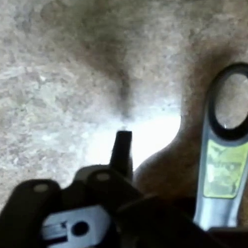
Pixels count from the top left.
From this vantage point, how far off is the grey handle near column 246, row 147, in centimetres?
14 centimetres
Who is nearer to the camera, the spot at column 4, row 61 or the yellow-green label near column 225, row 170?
the yellow-green label near column 225, row 170
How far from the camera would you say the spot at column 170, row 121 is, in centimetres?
18 centimetres
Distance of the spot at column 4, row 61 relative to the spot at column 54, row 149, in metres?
0.05 metres
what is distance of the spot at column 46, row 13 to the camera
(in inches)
6 inches
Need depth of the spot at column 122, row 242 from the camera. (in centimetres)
10 centimetres
